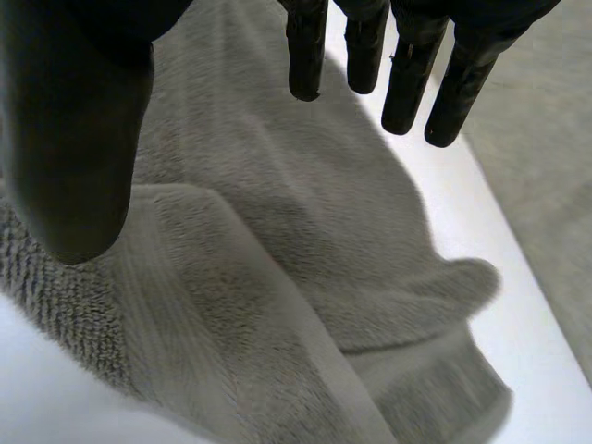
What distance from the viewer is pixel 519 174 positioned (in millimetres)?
593

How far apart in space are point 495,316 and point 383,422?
0.830ft

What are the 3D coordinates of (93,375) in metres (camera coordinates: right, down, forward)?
(-0.088, 0.069, 0.160)

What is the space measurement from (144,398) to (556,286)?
0.580 meters

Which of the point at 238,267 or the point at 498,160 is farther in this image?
the point at 498,160

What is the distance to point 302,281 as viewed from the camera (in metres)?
0.261

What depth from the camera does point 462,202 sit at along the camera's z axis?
0.526 meters

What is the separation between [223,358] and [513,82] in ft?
2.200

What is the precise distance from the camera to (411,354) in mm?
286

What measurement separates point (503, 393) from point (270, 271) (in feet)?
0.893

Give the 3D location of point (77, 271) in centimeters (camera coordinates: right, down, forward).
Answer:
(-10.6, 2.6, 17.8)

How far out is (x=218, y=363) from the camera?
0.194 metres

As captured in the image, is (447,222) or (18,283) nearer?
(18,283)

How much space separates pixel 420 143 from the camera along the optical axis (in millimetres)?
545

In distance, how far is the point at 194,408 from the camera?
0.177m

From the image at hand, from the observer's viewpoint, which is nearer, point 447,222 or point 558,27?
point 447,222

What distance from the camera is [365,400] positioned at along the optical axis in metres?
0.232
